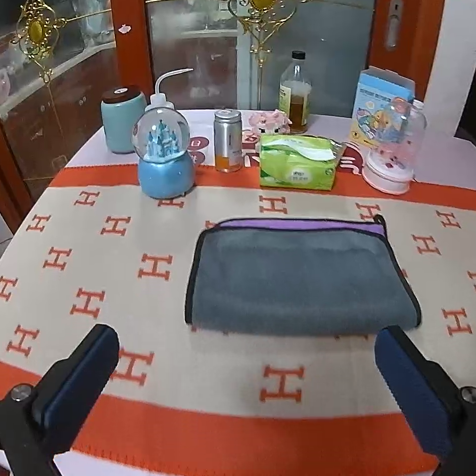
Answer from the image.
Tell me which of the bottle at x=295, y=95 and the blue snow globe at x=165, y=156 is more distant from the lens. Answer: The bottle
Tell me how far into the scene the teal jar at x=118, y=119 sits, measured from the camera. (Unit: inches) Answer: Approx. 22.9 inches
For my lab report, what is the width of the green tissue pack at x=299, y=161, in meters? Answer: Approx. 0.141 meters
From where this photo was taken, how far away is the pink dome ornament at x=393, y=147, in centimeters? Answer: Approx. 50.8 centimeters
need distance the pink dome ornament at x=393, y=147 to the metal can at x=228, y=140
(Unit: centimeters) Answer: Approx. 31.0 centimeters
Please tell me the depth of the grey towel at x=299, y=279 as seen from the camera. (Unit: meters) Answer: Approx. 0.398 meters
